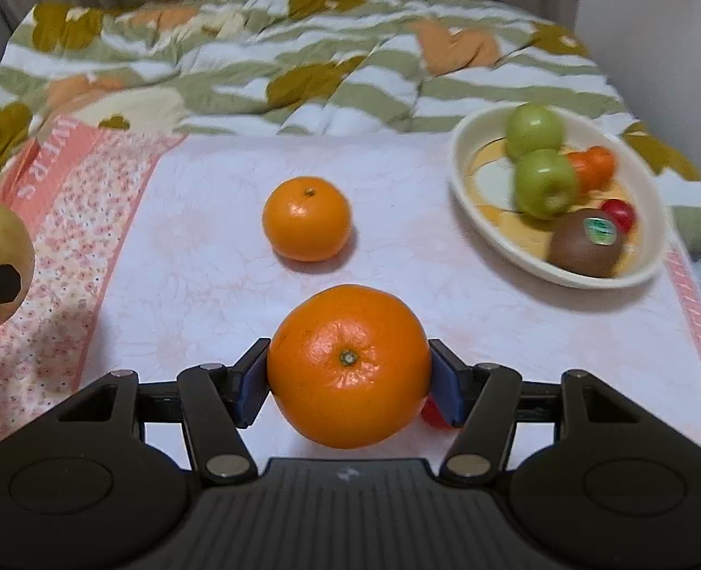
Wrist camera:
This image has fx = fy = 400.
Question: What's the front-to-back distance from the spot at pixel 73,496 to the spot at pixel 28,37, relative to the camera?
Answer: 0.651 meters

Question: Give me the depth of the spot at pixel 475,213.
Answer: 0.263 meters

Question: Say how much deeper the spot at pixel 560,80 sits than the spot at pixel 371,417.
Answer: 0.618 meters

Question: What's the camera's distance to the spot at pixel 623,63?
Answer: 0.841 meters

